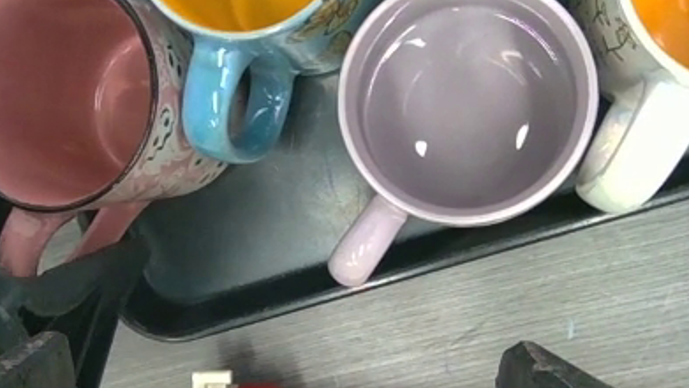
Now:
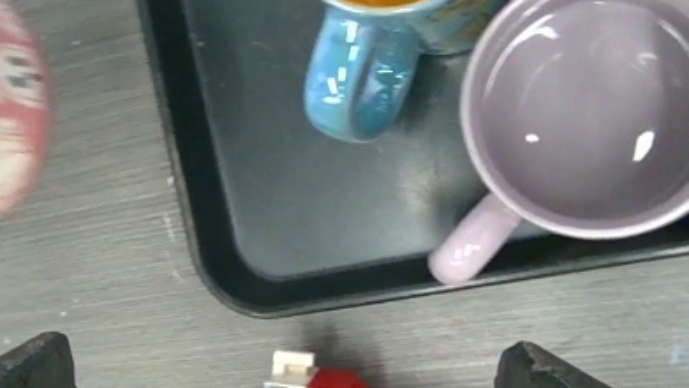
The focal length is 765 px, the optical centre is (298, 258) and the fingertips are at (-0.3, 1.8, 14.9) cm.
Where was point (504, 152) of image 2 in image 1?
[388, 156]
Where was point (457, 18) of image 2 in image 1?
[320, 37]
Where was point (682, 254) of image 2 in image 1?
[563, 234]
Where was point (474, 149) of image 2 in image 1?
[357, 154]
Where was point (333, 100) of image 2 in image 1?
[210, 124]
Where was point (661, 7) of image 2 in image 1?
[509, 7]
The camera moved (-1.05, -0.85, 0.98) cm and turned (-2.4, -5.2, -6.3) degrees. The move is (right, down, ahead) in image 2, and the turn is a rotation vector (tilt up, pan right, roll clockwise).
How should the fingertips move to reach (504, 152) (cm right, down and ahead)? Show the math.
Match in image 1: (388, 156)
Lens distortion: small
With the camera's turn undone = (388, 156) rotated by (2.4, 5.2, 6.3) degrees = (473, 136)
Shift in x = 473 − 504 = -31 px
Pixels from centre = 473 − 298 = 175 px
Depth = (focal length × move right − pixels from centre × move ahead) / shift = (765 × (-1.05) − 175 × 0.98) / (-31) = (-803.25 − 171.5) / (-31) = -974.75 / (-31) = 31.4 cm
Right of the camera = (x − centre x) × depth / focal length = (504 − 298) × 31.4 / 765 = 8.5 cm
Down from the camera = (y − centre y) × depth / focal length = (152 − 258) × 31.4 / 765 = -4.4 cm
Offset = (right, down, depth) − fingertips = (8.5, -4.4, 31.4) − (-0.3, 1.8, 14.9) = (8.8, -6.2, 16.5) cm
Between the fingers? no
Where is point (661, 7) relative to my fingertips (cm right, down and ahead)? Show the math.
Match in image 1: (509, 7)
Lens distortion: small
With the camera's turn undone = (509, 7) rotated by (2.4, 5.2, 6.3) degrees = (619, -8)
Shift in x = 619 − 661 = -42 px
Pixels from centre = 619 − 298 = 321 px
Depth = (focal length × move right − pixels from centre × move ahead) / shift = (765 × (-1.05) − 321 × 0.98) / (-42) = (-803.25 − 314.58) / (-42) = -1117.83 / (-42) = 26.6 cm
Right of the camera = (x − centre x) × depth / focal length = (661 − 298) × 26.6 / 765 = 12.6 cm
Down from the camera = (y − centre y) × depth / focal length = (7 − 258) × 26.6 / 765 = -8.7 cm
Offset = (right, down, depth) − fingertips = (12.6, -8.7, 26.6) − (-0.3, 1.8, 14.9) = (12.9, -10.5, 11.7) cm
Between the fingers? no
